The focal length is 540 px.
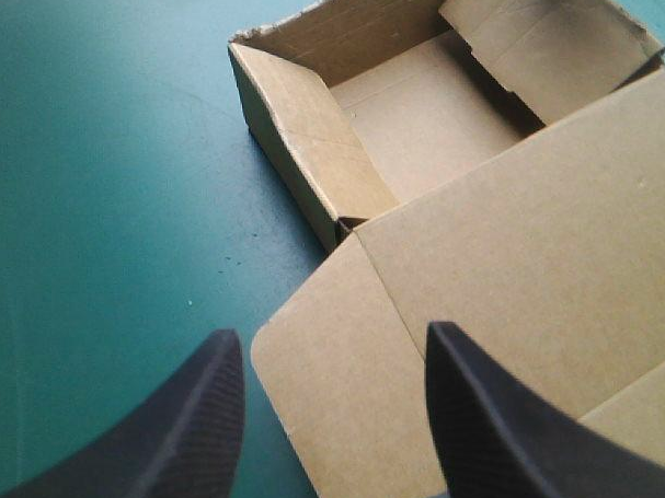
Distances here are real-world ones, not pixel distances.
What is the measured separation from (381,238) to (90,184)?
326 mm

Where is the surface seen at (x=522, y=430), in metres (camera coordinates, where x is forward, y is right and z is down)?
(0.077, 0.026, 0.025)

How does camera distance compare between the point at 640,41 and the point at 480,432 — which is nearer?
the point at 480,432

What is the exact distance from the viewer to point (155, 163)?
19.68 inches

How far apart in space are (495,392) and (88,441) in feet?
1.277

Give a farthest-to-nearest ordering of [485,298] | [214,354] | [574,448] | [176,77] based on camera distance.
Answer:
[176,77] > [485,298] > [214,354] > [574,448]

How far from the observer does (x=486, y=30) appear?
1.572 ft

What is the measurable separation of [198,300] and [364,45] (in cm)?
28.1

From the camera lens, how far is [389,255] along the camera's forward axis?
283 millimetres

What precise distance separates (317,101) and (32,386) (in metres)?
0.317

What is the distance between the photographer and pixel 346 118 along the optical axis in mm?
511

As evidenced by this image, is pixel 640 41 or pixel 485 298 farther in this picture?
pixel 640 41

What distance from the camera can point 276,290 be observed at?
44.4 cm

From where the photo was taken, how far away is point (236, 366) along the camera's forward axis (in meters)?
0.111

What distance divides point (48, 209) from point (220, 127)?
0.556 feet

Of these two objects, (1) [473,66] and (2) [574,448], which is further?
(1) [473,66]

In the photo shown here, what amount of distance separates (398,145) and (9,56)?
1.368 ft

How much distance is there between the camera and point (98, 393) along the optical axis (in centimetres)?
41.3

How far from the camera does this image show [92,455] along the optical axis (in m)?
0.074

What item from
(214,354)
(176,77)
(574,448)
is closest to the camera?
(574,448)

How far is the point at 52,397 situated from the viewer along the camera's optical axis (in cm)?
41.3

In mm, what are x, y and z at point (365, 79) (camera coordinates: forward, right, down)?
(532, 33, -169)

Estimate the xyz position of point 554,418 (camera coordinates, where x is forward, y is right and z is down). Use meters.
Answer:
(0.081, 0.032, 0.025)
